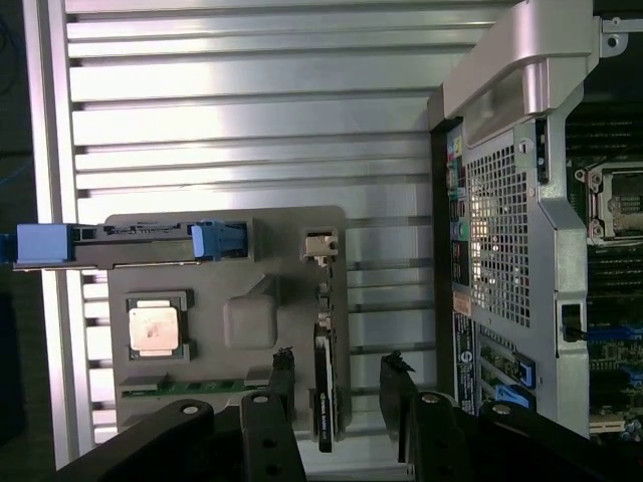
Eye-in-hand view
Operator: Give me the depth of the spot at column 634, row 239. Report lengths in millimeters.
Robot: 351 millimeters
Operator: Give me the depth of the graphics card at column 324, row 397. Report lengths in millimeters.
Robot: 290 millimeters
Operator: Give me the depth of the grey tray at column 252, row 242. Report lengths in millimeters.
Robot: 322 millimeters
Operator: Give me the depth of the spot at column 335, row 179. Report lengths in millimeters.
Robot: 367 millimeters
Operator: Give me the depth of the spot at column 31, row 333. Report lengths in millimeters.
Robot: 1233 millimeters
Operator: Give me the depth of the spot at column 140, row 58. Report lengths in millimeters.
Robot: 362 millimeters
